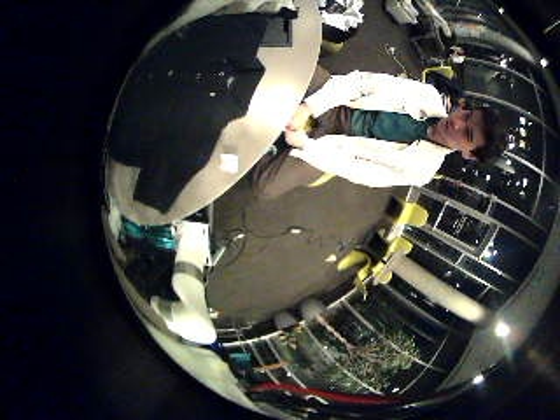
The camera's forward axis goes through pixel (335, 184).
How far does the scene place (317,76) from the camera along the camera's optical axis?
1.422 ft

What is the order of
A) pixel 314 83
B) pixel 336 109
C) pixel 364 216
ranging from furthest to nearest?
pixel 364 216
pixel 336 109
pixel 314 83

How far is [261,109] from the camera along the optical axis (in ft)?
0.842

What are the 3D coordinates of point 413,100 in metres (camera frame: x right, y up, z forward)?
(0.306, 0.331, 0.411)

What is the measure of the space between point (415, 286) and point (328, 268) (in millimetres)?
2306

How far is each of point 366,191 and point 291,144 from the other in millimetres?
1578

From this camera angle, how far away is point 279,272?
56.87 inches

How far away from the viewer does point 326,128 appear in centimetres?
58.7

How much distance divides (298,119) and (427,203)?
16.369 feet

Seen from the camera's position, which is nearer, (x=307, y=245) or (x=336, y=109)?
(x=336, y=109)

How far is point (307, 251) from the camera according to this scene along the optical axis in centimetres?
161.9

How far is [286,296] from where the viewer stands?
1.708m

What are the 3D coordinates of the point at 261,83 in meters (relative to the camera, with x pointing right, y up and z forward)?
(-0.173, 0.238, 0.230)

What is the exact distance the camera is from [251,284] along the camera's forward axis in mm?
1233

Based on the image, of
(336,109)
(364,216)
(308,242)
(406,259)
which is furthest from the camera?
(406,259)

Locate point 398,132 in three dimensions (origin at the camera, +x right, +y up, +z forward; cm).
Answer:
(25.6, 21.7, 48.8)

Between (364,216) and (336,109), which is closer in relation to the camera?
(336,109)

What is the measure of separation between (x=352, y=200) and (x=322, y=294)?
95.89 inches

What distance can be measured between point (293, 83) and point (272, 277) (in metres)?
2.007

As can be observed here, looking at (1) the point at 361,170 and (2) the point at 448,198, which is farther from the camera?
(2) the point at 448,198

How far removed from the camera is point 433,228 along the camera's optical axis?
259.9cm

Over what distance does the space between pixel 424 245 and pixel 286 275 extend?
323.2 centimetres

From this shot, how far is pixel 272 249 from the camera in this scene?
1278 millimetres
